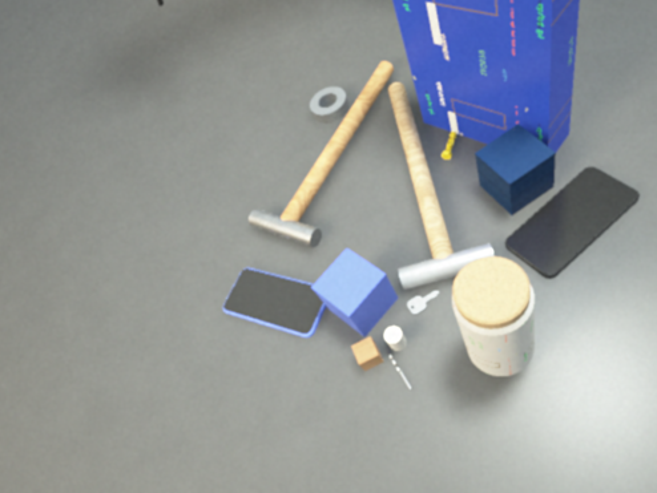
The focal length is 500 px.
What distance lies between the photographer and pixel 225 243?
74.7 cm

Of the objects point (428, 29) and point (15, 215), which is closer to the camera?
point (428, 29)

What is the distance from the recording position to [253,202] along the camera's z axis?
2.530 ft

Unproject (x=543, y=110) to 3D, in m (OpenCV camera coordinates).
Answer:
(0.242, -0.153, 0.559)

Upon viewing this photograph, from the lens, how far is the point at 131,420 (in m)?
0.645

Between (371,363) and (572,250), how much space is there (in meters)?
0.258

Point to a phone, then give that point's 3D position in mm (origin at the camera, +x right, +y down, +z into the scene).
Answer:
[571,221], at (281, -29, 568)

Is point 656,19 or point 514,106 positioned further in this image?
point 656,19

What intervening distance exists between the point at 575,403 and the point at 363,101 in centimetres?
51.0

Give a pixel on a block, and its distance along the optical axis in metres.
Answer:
(367,354), 0.553 metres

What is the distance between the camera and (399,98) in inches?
29.24

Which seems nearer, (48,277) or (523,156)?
(523,156)

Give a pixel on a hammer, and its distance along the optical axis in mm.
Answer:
(321, 169), 726 mm

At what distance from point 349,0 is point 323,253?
1.826ft

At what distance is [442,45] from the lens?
1.918 feet

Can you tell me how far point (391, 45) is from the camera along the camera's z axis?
0.852m

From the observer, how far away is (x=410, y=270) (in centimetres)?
58.7

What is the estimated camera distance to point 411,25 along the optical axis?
593 millimetres

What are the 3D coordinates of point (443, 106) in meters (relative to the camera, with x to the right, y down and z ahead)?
(0.156, -0.188, 0.675)

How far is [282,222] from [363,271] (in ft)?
0.577
